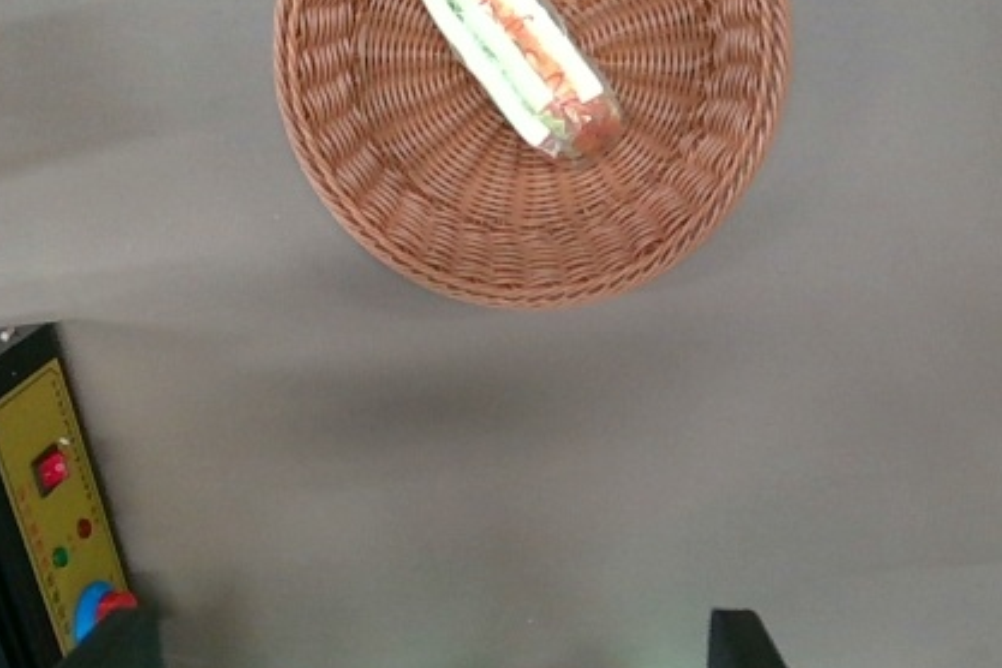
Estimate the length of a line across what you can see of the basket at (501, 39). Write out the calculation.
Real span: about 29.0 cm
Edges: (275, 39), (789, 39)
Span in pixels = 789 - 275 = 514 px
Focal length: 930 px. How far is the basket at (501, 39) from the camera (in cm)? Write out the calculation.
Distance = focal length * real span / span in pixels = 930 * 29.0 / 514 = 52.5 cm
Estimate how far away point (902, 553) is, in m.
0.69
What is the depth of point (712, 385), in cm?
64.6
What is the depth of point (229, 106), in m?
0.59
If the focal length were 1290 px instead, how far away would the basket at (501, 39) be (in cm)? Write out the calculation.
Distance = focal length * real span / span in pixels = 1290 * 29.0 / 514 = 72.8 cm
